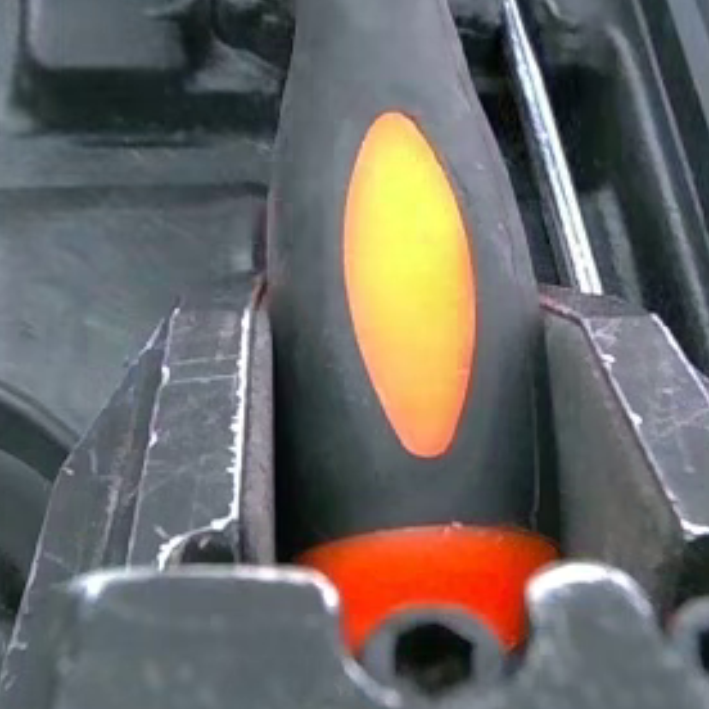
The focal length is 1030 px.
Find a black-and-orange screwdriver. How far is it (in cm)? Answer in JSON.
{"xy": [399, 271], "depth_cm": 8.6}
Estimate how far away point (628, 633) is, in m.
0.050
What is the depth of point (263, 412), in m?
0.076
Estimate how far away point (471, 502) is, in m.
0.078
